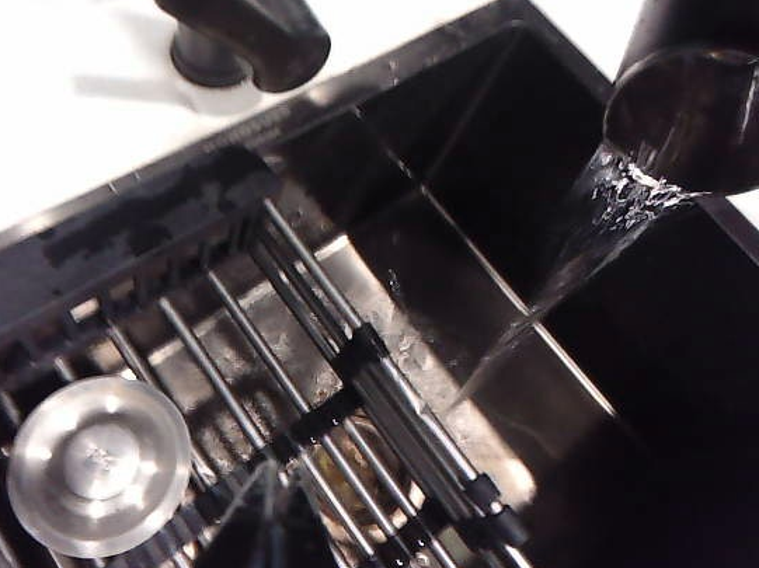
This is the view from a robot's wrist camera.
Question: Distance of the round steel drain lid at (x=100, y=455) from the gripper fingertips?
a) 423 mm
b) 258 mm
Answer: b) 258 mm

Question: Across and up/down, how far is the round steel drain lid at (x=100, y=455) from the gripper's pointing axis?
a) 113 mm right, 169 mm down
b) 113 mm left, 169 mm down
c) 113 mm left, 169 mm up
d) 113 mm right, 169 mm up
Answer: b) 113 mm left, 169 mm down

